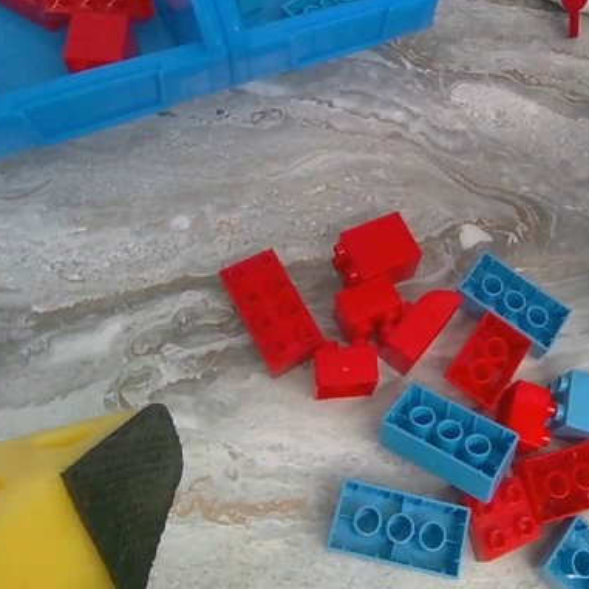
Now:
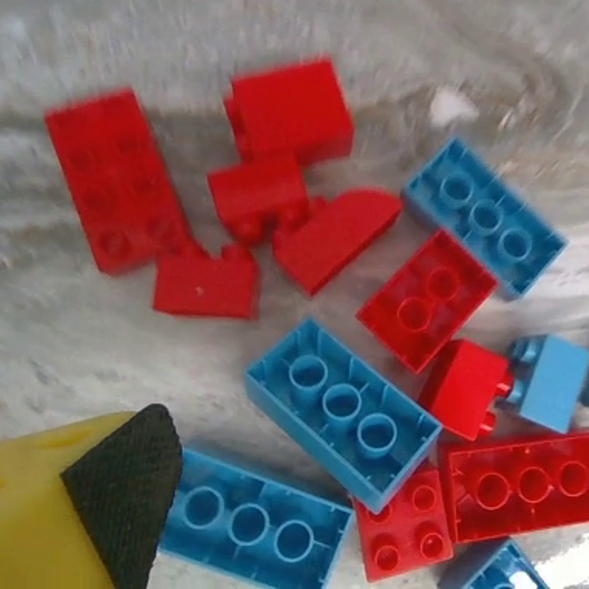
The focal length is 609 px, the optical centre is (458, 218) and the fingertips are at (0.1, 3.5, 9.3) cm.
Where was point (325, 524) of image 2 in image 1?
[450, 523]
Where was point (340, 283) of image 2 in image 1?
[423, 363]
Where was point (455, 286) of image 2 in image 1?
[504, 350]
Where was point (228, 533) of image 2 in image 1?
[387, 535]
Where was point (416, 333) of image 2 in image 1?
[485, 383]
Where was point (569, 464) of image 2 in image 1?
out of view
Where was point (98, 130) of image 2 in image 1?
[258, 276]
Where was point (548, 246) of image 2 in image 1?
[558, 315]
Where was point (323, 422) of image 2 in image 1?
[440, 445]
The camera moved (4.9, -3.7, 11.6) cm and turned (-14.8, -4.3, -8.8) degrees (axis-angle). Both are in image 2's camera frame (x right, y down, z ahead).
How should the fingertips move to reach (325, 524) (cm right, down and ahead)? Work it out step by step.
Match in image 1: (450, 523)
Lens distortion: small
Without the rotation = (450, 523) rotated by (14.8, 4.3, 8.8) degrees = (463, 345)
Parallax in y = 345 - 524 = -179 px
Pixels from centre = 345 - 218 = 127 px
Depth = (focal length · move down - pixels from centre · move ahead) / parallax = (609 · (-3.7) - 127 · 11.6) / (-179) = (-2253.3 - 1473.2) / (-179) = -3726.5 / (-179) = 20.8 cm
Right of the camera ≈ -4.6 cm
Down from the camera ≈ 10.6 cm
Offset = (right, down, depth) - fingertips = (-4.6, 10.6, 20.8) - (0.1, 3.5, 9.3) = (-4.7, 7.1, 11.5) cm
Would the fingertips close on that exact spot? no
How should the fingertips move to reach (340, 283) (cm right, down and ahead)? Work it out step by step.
Match in image 1: (423, 363)
Lens distortion: small
Without the rotation = (423, 363) rotated by (14.8, 4.3, 8.8) degrees = (460, 200)
Parallax in x = 460 - 340 = 120 px
Pixels from centre = 460 - 458 = 2 px
Depth = (focal length · move right - pixels from centre · move ahead) / parallax = (609 · 4.9 - 2 · 11.6) / 120 = (2984.1 - 23.2) / 120 = 2960.9 / 120 = 24.7 cm
Right of the camera = (x - centre x) · depth / focal length = (340 - 458) · 24.7 / 609 = -4.8 cm
Down from the camera = (y - centre y) · depth / focal length = (283 - 218) · 24.7 / 609 = 2.6 cm
Offset = (right, down, depth) - fingertips = (-4.8, 2.6, 24.7) - (0.1, 3.5, 9.3) = (-4.9, -0.9, 15.4) cm
Would the fingertips close on that exact spot? no
